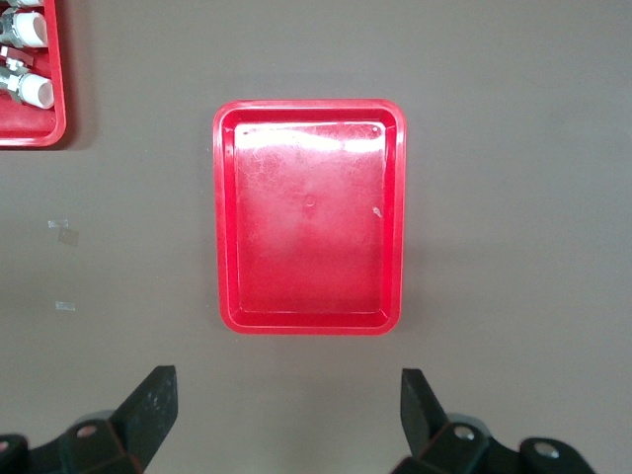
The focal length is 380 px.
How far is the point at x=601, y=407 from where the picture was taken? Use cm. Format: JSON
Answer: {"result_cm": 59.4}
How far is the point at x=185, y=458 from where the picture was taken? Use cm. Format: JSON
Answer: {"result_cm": 63.1}
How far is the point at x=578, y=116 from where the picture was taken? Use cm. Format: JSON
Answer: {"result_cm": 53.1}
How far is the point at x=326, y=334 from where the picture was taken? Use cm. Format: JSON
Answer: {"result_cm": 56.2}
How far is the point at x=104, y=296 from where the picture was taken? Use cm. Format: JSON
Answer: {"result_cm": 59.5}
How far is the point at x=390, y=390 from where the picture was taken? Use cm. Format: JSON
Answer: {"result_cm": 60.1}
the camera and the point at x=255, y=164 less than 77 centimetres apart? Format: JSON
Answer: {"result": true}
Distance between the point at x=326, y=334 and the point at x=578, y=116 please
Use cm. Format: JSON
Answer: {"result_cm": 47.3}
